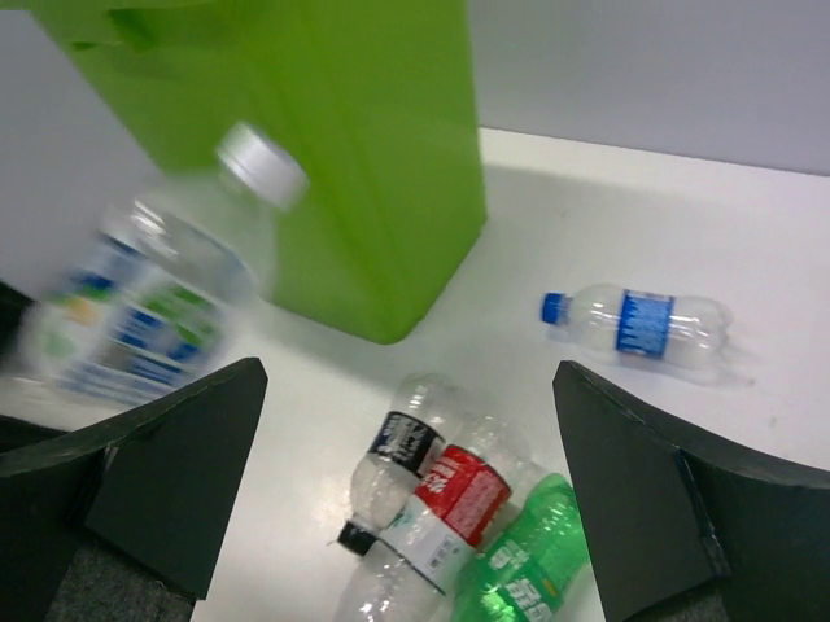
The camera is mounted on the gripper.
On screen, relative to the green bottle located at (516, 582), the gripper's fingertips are higher.
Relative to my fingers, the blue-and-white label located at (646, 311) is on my right.
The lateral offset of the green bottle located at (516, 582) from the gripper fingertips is 64 mm right.
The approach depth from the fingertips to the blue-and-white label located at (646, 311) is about 195 mm.
